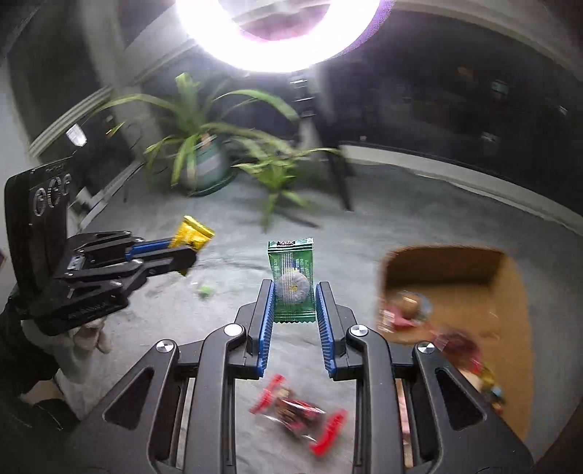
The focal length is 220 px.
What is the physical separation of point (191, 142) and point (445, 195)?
0.466m

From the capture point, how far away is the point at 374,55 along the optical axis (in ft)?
0.886

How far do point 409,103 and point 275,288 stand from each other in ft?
1.215

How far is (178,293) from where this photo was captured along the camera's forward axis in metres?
0.293

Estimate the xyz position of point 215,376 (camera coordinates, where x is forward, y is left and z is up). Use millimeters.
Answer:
(56, 24, -45)

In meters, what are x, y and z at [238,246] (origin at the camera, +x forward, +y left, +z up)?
(0.336, 0.082, -0.022)

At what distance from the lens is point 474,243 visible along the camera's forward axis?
0.778 feet

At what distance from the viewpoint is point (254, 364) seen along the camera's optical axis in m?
0.069

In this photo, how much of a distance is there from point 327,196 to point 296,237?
10.2 centimetres

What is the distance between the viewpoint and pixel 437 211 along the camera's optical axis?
11.57 inches

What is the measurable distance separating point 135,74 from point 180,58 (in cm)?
24.2

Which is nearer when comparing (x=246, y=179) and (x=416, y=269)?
(x=416, y=269)

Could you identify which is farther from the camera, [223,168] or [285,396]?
[223,168]

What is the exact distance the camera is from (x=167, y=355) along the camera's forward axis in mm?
65

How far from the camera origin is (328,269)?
27.3cm

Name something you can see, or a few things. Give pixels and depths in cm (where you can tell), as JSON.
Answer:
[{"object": "box", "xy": [510, 291]}, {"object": "ring-shaped snack", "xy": [291, 280]}, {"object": "small green scrap", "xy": [204, 289], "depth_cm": 28.8}, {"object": "red-wrapped snack", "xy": [297, 416], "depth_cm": 15.6}, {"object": "packet", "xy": [191, 235], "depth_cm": 18.6}]

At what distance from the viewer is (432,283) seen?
0.233 meters

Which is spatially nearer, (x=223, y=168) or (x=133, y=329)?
(x=133, y=329)
